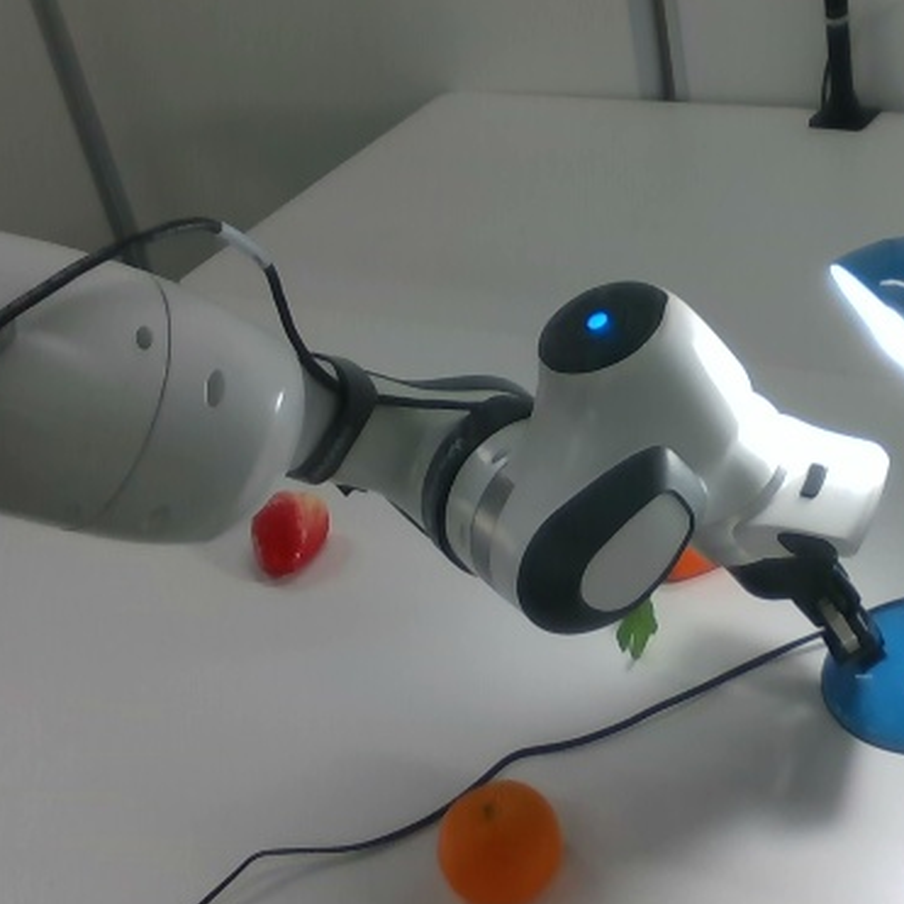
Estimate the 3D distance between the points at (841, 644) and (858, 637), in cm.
1.1
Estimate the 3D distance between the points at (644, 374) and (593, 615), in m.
0.13
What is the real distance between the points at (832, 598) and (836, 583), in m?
0.03
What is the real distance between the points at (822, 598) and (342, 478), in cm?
29.4
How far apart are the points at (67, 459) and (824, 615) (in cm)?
47.7
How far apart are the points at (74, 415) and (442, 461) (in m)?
0.27
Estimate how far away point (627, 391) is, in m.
0.72
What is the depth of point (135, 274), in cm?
58.7
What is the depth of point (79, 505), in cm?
56.7
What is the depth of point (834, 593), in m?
0.88
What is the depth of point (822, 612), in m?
0.89
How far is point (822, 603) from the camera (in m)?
0.89
